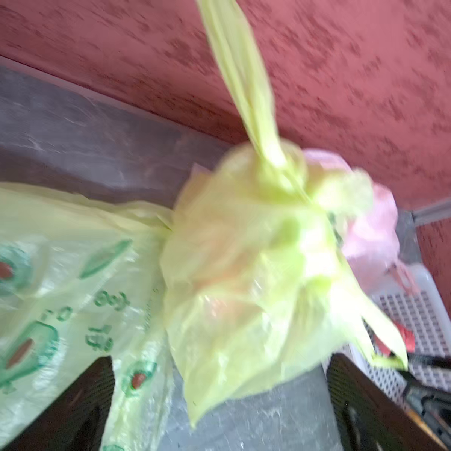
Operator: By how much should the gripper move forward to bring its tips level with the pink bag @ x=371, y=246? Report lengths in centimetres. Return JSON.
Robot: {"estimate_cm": 19.2}
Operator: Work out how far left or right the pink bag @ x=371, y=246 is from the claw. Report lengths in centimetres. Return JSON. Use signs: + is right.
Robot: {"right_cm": 17.9}
